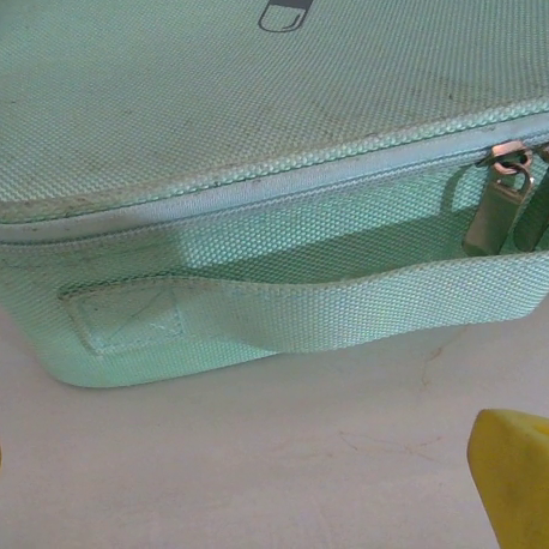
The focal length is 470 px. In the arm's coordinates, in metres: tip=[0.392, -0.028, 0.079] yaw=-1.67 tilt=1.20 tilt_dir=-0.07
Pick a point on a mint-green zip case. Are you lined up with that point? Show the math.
Mint-green zip case: pixel (197, 172)
Where the gripper would land if it went straight down: (248, 522)
Offset right in the picture ≈ -0.005 m
Offset up in the picture ≈ 0.051 m
Picture right, in the arm's axes = (cos(yaw), sin(yaw)) = (cos(-1.67), sin(-1.67)) = (-0.099, -0.995)
Picture up, in the arm's axes = (-sin(yaw), cos(yaw)) = (0.995, -0.099)
Move = offset right × picture right + offset up × picture up = -0.005 × (-0.099, -0.995) + 0.051 × (0.995, -0.099) = (0.051, 0.000) m
Goal = tip + move = (0.392, -0.028) + (0.051, 0.000) = (0.443, -0.028) m
Distance to move = √(0.051² + 0.000²) = 0.051 m
Lined up (within 0.02 m)? 0.051 ≥ 0.02, so no
